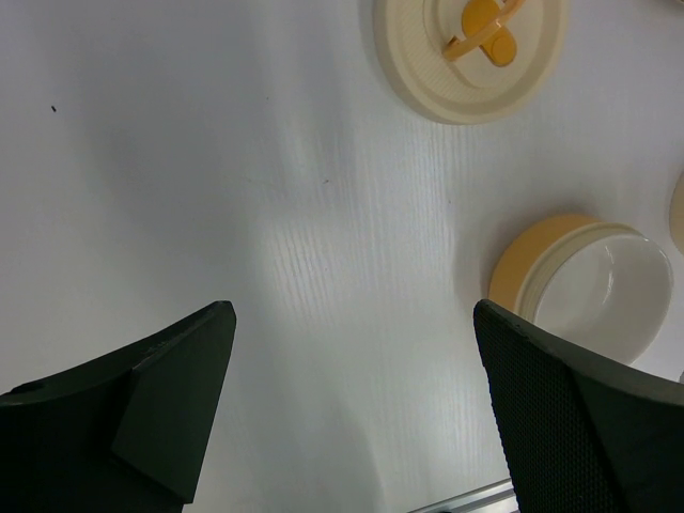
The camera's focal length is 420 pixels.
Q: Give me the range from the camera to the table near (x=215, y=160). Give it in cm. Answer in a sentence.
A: Seen from the camera, the table near (x=215, y=160) lies at a depth of 24.3 cm.
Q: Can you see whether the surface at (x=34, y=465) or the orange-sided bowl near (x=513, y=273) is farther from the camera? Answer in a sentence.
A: Between the orange-sided bowl near (x=513, y=273) and the surface at (x=34, y=465), the one that lies farther from the camera is the orange-sided bowl near (x=513, y=273).
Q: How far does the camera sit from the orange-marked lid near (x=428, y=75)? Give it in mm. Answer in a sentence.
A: The orange-marked lid near (x=428, y=75) is at a depth of 244 mm.
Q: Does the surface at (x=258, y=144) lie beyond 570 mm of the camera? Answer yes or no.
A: No.
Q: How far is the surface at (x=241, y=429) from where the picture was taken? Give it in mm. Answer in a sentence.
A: Along the camera's viewing axis, the surface at (x=241, y=429) is 300 mm out.
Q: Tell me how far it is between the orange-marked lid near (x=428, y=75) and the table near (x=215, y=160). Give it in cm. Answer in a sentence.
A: The direct distance between the orange-marked lid near (x=428, y=75) and the table near (x=215, y=160) works out to 13.4 cm.
